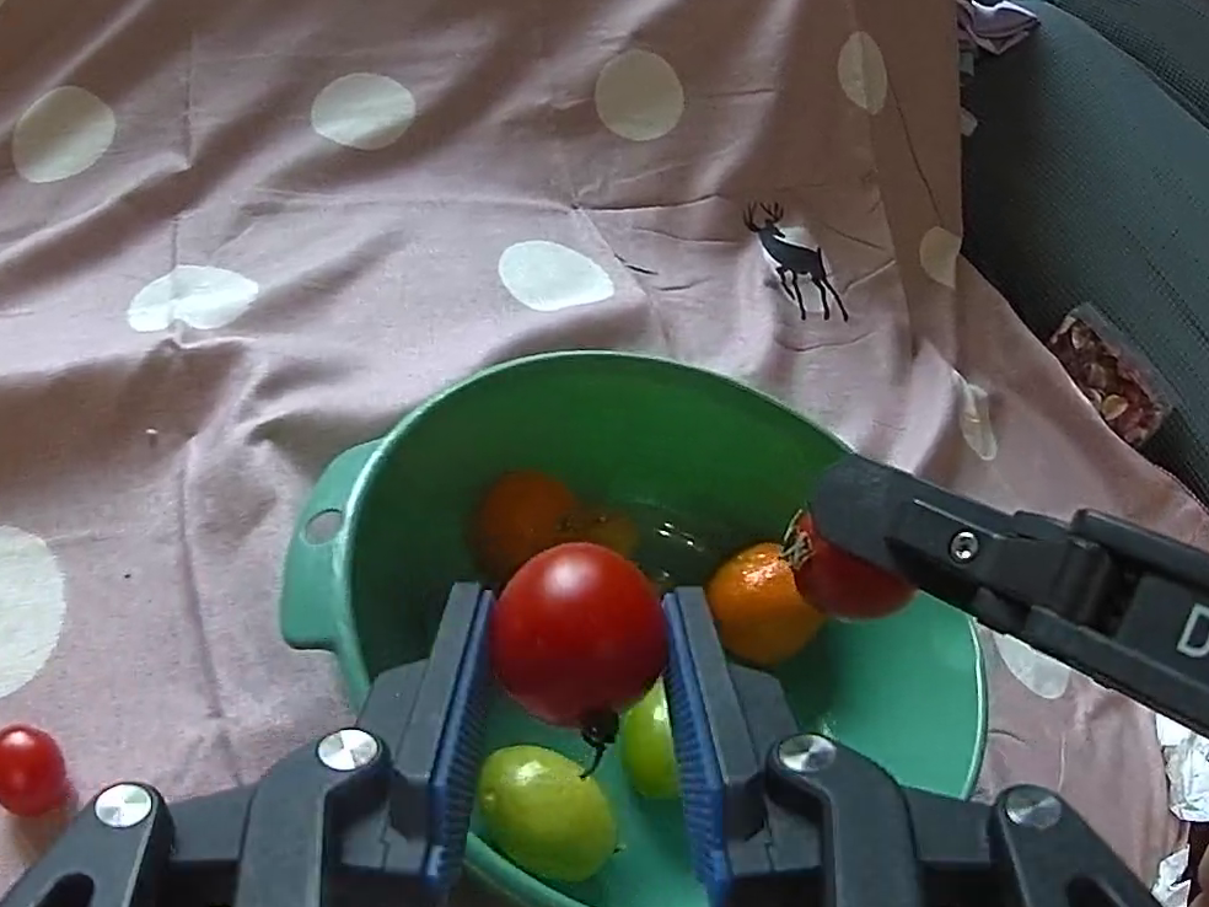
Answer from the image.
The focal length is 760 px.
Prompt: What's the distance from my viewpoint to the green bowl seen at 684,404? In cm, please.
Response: 28.4 cm.

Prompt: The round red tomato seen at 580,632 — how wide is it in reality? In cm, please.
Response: 2.7 cm.

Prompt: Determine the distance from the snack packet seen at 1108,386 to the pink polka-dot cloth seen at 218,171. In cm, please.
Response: 66.1 cm.

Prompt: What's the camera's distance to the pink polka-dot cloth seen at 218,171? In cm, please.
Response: 38.5 cm.

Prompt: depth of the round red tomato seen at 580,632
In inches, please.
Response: 4.2 in.

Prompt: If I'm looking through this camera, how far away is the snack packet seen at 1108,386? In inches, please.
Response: 20.0 in.

